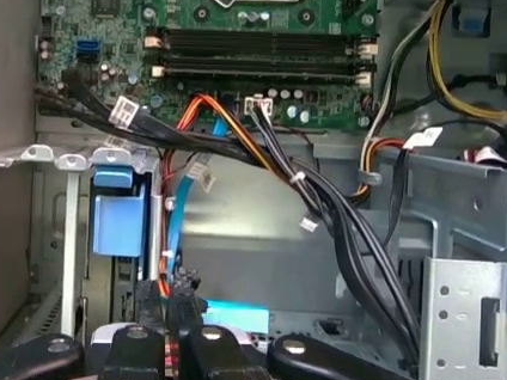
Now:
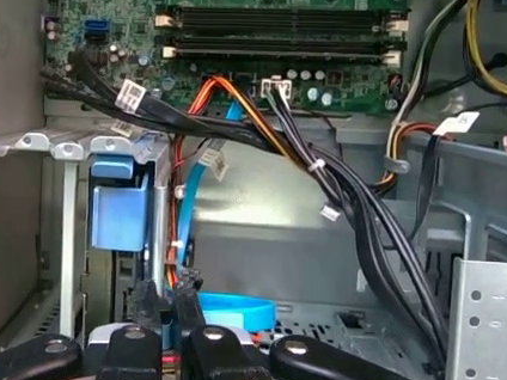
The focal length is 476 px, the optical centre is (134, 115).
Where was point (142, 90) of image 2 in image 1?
[136, 106]
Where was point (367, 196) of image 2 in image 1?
[344, 206]
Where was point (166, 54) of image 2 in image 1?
[155, 73]
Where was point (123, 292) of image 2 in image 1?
[122, 296]
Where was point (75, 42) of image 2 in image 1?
[67, 61]
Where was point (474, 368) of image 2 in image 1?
[444, 358]
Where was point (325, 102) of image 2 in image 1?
[303, 119]
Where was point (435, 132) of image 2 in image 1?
[404, 146]
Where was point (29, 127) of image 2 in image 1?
[24, 142]
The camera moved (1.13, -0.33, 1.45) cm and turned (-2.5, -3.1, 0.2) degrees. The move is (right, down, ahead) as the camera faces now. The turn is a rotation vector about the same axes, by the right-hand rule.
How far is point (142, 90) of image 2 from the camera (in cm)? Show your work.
Match in image 1: (136, 106)
Lens distortion: small
Corrected for the turn = (136, 106) rotated by (2.5, 3.1, -0.2) degrees = (162, 85)
Shift in x = 162 − 142 = 20 px
Pixels from centre = 162 − 134 = 28 px
Depth = (focal length × move right − pixels from centre × move ahead) / shift = (476 × 1.13 − 28 × 1.45) / 20 = (537.88 − 40.6) / 20 = 497.28 / 20 = 24.9 cm
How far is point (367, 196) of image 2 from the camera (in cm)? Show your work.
Match in image 1: (344, 206)
Lens distortion: small
Corrected for the turn = (344, 206) rotated by (2.5, 3.1, -0.2) degrees = (374, 186)
Shift in y = 186 − 196 = -10 px
Pixels from centre = 186 − 115 = 71 px
Depth = (focal length × move down − pixels from centre × move ahead) / shift = (476 × (-0.33) − 71 × 1.45) / (-10) = (-157.08 − 102.95) / (-10) = -260.03 / (-10) = 26.0 cm
